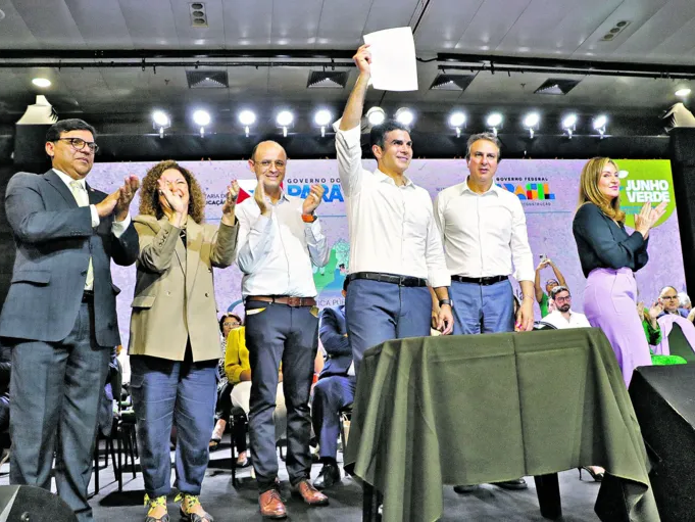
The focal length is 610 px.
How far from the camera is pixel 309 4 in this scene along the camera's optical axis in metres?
5.80

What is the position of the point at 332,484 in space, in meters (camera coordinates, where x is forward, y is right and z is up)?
(3.23, -0.08, -1.18)

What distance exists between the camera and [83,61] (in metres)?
6.60

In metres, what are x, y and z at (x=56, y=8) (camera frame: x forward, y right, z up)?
(5.69, -2.71, 2.35)

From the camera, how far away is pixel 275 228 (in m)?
2.78

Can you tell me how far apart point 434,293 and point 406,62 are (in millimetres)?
1058

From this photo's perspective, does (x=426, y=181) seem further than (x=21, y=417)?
Yes

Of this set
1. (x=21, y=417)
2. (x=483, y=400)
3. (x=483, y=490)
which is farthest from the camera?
(x=483, y=490)

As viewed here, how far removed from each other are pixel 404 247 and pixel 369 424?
3.83 ft

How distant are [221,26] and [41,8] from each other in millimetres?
1649

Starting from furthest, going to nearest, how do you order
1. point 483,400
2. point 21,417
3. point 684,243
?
point 684,243 → point 21,417 → point 483,400

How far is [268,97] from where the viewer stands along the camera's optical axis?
308 inches

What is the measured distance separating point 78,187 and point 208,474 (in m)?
2.21

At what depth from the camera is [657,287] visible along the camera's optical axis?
7.86 m

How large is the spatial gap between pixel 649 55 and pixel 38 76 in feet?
23.1

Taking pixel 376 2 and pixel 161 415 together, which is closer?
pixel 161 415

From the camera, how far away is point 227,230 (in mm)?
2609

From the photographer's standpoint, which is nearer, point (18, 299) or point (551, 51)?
point (18, 299)

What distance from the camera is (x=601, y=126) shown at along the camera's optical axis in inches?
315

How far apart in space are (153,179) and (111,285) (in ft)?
1.67

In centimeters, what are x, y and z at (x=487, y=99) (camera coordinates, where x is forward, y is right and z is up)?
(810, 185, 213)

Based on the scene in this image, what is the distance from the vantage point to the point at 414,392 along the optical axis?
1.62 meters

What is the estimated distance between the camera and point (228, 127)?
811 centimetres
